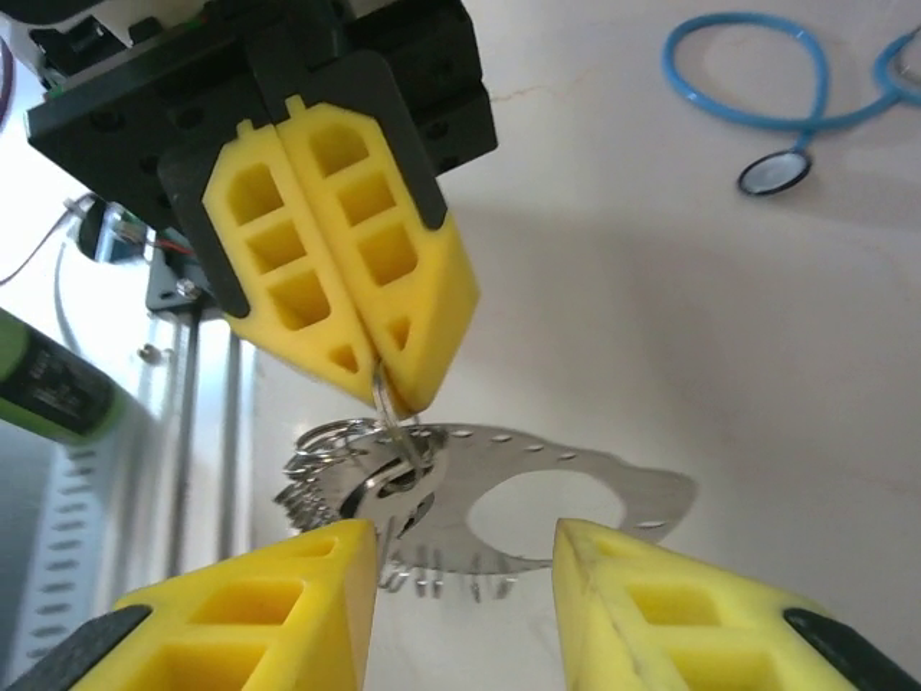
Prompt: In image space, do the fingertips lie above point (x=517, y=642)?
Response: Yes.

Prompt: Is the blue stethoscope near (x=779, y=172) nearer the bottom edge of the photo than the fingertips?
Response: No.

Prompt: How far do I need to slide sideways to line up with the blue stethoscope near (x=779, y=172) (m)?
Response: For the blue stethoscope near (x=779, y=172): 0.211 meters to the right.

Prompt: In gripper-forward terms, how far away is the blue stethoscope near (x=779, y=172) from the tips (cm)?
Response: About 32.1 centimeters along the axis.

